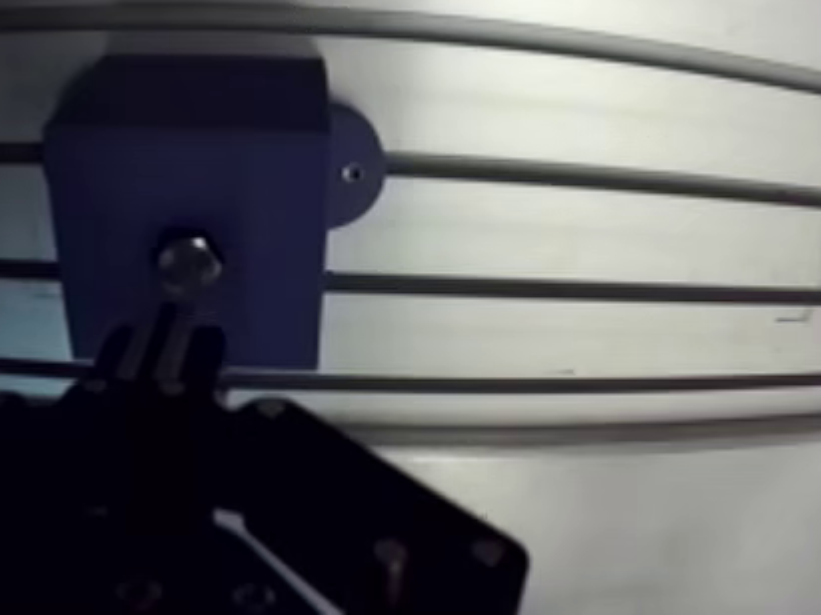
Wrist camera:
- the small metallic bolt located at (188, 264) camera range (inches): 8
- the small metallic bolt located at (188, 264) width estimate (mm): 17
